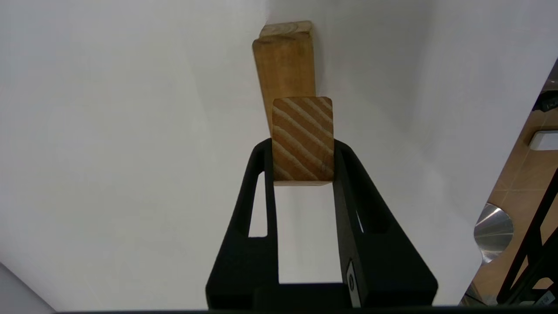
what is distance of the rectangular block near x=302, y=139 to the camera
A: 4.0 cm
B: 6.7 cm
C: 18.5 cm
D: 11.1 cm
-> D
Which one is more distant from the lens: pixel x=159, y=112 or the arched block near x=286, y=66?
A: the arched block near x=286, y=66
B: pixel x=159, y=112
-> B
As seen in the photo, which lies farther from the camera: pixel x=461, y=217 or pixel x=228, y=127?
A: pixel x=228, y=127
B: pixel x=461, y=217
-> B
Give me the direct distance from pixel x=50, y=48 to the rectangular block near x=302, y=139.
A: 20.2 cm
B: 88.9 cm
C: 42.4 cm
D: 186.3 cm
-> A
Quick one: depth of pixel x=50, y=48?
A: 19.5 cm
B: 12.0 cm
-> A
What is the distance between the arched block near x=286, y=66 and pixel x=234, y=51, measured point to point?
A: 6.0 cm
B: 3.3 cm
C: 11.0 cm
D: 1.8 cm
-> A
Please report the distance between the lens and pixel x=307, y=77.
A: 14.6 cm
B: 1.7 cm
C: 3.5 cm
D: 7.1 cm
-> A
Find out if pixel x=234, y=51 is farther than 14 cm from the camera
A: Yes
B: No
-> A
